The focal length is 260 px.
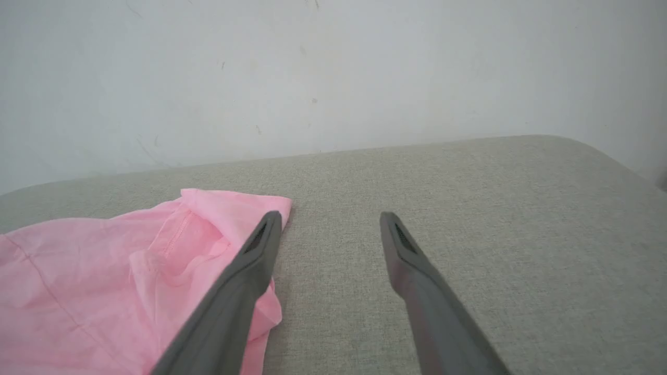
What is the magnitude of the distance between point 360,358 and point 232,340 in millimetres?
134

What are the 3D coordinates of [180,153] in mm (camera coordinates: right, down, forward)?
(-333, -73, 568)

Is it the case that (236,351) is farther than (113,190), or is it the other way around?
(113,190)

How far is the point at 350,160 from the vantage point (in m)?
0.372

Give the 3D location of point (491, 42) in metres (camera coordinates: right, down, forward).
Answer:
(0.273, -0.245, 0.427)

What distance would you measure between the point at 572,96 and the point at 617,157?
0.238 metres

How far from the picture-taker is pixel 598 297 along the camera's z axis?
183 millimetres

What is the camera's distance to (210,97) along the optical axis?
1.602ft

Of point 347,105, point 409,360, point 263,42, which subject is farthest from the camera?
point 347,105

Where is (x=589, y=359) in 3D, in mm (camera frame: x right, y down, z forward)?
(167, 111, 154)

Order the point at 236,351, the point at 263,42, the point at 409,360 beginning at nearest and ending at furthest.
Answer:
the point at 236,351 < the point at 409,360 < the point at 263,42

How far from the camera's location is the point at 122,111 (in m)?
0.505

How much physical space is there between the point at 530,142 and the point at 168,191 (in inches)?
20.93

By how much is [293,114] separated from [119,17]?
322mm

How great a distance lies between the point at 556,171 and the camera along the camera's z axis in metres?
0.316

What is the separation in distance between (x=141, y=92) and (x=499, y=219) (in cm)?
61.3

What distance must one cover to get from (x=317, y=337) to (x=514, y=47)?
540 millimetres

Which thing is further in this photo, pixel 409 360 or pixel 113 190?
pixel 113 190

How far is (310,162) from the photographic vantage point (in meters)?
0.382

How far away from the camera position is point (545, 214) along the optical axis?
0.254m

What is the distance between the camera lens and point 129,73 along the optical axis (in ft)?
1.506

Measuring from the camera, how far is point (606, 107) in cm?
49.6

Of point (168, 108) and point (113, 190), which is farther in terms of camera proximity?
point (168, 108)
